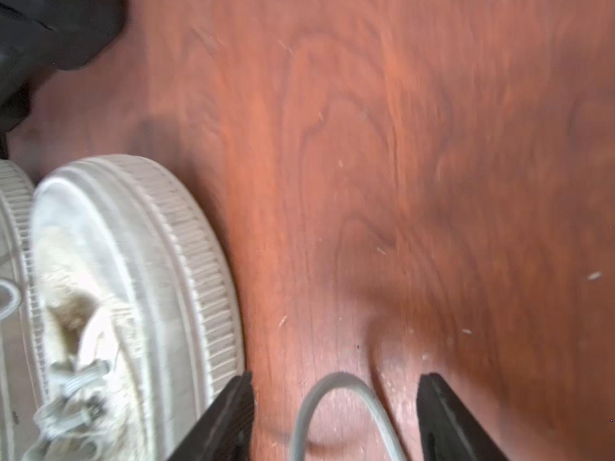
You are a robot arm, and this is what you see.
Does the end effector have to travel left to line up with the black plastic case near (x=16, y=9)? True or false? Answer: True.
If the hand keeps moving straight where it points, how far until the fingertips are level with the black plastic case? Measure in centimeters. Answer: 11.7 cm along the approach axis.
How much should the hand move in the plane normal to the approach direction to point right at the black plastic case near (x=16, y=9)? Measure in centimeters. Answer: Move 16.1 cm to the left and 10.5 cm up.
